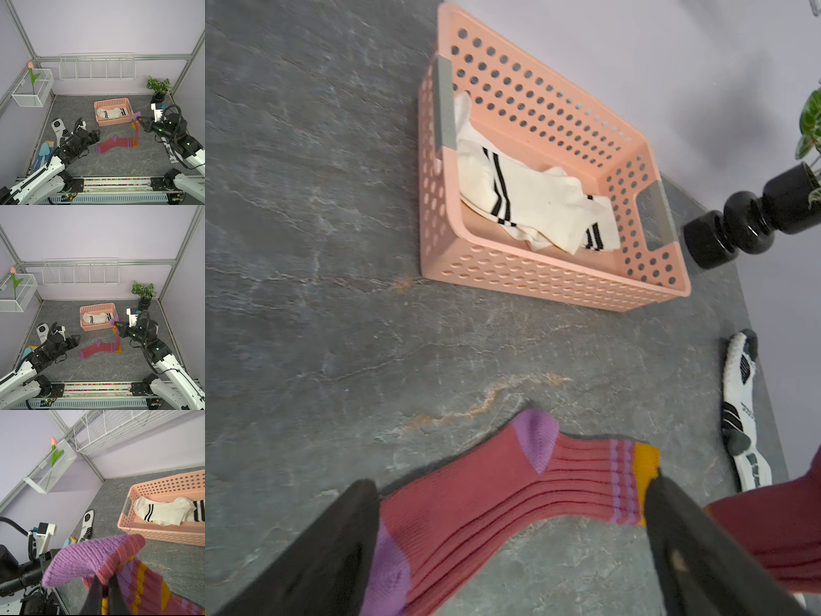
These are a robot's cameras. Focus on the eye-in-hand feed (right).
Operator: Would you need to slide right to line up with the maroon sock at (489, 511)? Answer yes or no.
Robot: no
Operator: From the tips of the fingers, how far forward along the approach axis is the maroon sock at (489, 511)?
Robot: around 10cm
